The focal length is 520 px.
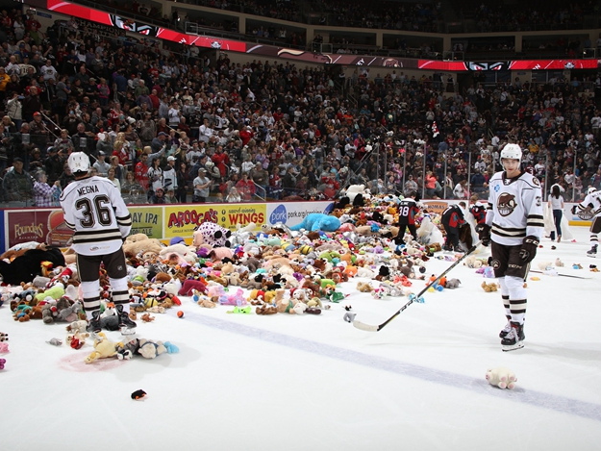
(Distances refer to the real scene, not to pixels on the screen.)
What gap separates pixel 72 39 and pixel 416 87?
61.0ft

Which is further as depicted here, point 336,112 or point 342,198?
point 336,112

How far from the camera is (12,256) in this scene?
7.62m

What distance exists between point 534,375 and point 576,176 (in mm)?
14882

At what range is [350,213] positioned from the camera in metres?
13.7

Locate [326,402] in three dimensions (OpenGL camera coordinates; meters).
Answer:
(0.17, -1.17, -3.46)

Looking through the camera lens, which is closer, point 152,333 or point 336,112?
point 152,333

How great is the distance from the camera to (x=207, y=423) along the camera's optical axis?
3.14 meters

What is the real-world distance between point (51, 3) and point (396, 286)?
1633cm

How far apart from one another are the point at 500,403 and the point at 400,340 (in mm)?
1447

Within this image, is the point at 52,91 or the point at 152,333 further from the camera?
the point at 52,91

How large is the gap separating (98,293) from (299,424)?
2654mm

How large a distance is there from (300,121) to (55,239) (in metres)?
13.4

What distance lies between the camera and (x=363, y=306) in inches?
247

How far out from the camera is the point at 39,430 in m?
3.05

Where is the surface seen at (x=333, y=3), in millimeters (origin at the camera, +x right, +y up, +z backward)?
(1938, 13142, -30900)

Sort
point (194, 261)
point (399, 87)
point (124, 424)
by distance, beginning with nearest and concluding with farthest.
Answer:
point (124, 424) < point (194, 261) < point (399, 87)

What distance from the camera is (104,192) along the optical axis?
15.7 ft

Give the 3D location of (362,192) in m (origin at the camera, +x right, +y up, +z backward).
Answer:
(1.80, 0.96, -15.24)

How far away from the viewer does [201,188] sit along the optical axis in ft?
37.7

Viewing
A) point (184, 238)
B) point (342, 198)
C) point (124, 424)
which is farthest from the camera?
point (342, 198)

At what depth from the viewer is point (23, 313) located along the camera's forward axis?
552cm

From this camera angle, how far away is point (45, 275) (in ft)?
23.1
